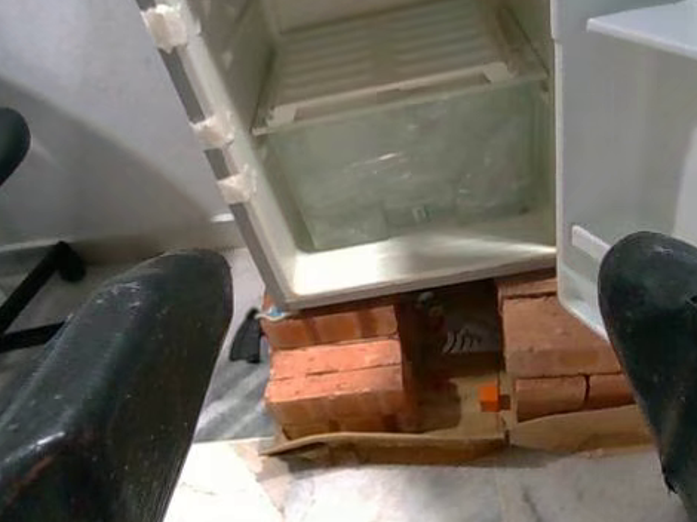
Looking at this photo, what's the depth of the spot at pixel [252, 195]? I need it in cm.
76.5 cm

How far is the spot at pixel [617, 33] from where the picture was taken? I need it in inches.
16.5 in

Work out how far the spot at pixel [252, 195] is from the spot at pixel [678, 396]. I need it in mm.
716 mm

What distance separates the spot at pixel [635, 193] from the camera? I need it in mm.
535 mm

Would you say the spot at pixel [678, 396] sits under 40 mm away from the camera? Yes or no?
no

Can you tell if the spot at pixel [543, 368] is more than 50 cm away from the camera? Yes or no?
yes

